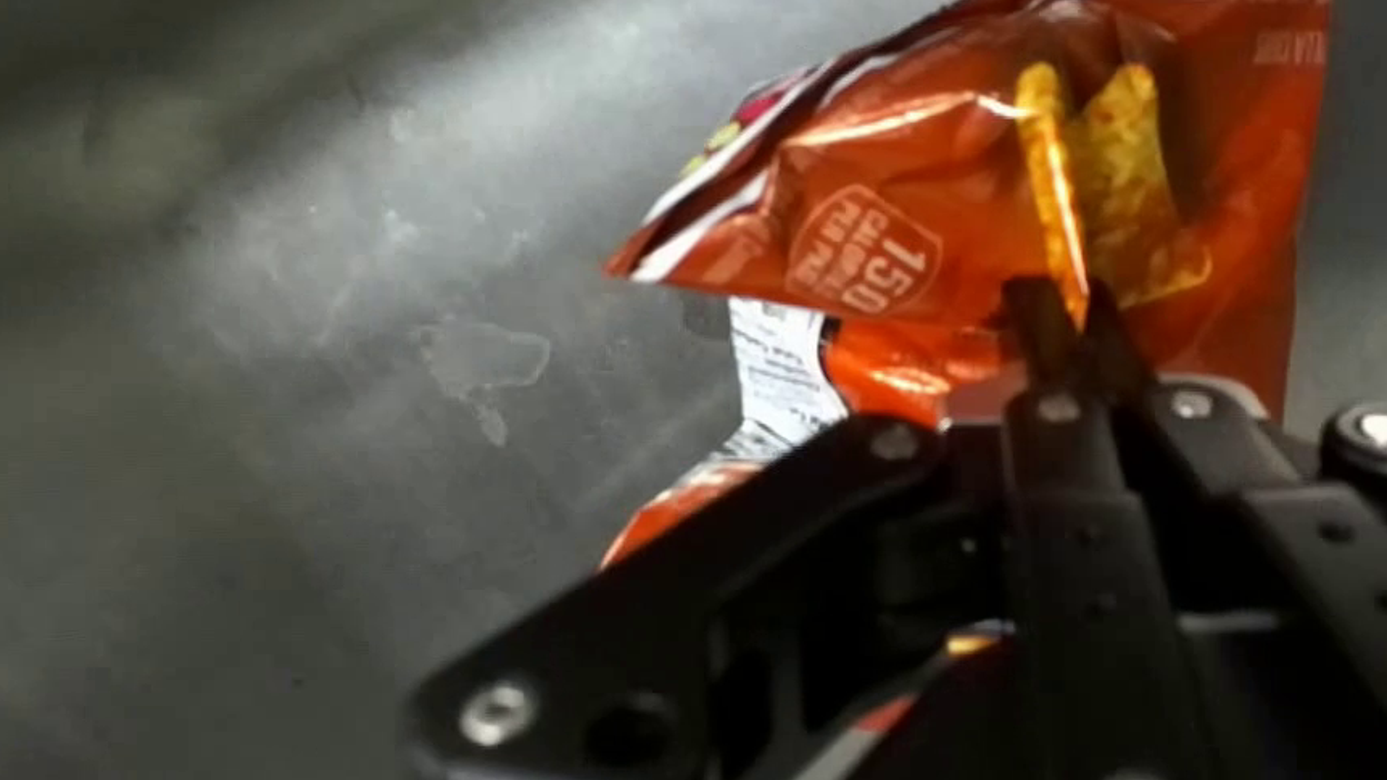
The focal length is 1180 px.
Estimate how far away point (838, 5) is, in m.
0.258
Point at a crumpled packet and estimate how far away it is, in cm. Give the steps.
Position in the image: (912, 145)
Endpoints: (703, 162), (1314, 136)
Size in pixels = √((1314 - 703)² + (162 - 136)²) = 612 px
Real size ≈ 8.4 cm
Depth = focal length × real size / size in pixels = 1180 × 8.4 / 612 = 16.2 cm
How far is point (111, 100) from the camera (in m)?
0.264
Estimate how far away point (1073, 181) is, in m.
0.152
